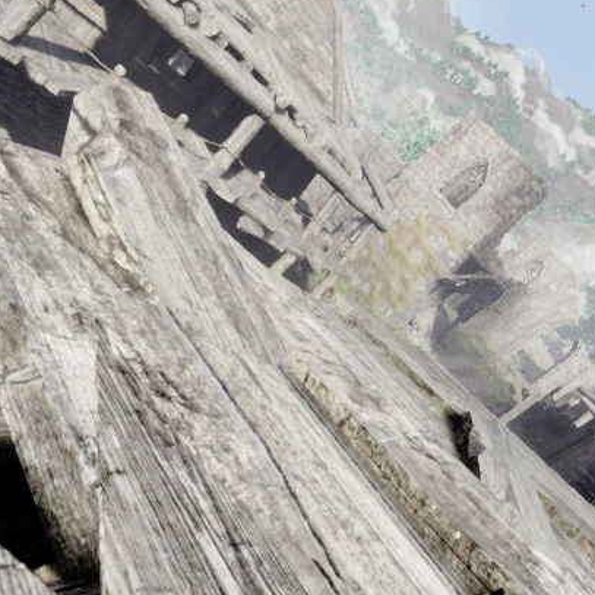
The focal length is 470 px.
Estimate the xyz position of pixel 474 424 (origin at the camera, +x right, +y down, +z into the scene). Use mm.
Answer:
(1032, 728, 2656)

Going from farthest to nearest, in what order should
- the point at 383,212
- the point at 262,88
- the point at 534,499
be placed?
the point at 383,212, the point at 262,88, the point at 534,499

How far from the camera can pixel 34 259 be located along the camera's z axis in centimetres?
145

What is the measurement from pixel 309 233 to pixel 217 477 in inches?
535

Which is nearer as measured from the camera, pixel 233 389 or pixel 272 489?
pixel 272 489

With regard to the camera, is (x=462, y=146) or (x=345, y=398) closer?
(x=345, y=398)

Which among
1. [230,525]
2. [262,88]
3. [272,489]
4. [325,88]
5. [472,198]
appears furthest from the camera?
[472,198]

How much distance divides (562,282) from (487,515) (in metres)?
47.5

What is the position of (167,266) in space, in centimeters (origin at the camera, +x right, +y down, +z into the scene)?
(-45, -12, 172)

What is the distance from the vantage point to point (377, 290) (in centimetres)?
2587

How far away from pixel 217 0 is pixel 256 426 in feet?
35.5

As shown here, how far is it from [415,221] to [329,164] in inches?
533

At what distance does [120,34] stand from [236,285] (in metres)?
10.8

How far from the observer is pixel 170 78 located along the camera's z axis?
447 inches

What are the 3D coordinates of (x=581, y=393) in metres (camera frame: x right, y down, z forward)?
(19.92, 6.70, 31.23)

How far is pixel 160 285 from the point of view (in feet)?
5.45

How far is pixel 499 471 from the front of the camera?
2278 millimetres

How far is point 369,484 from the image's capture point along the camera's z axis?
5.22 ft

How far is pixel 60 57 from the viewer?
29.7 feet

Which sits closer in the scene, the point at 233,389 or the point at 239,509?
the point at 239,509

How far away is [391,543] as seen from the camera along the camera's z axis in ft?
4.55

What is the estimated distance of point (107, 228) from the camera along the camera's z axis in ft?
5.59

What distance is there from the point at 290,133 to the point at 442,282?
16.8 meters
